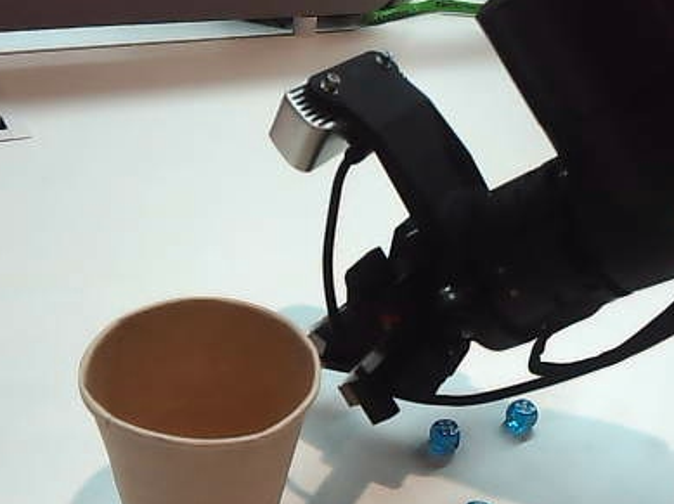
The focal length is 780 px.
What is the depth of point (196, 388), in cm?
30.3
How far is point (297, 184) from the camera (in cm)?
55.3
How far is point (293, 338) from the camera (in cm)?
28.1
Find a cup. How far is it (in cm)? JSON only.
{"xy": [196, 385], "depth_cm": 30.2}
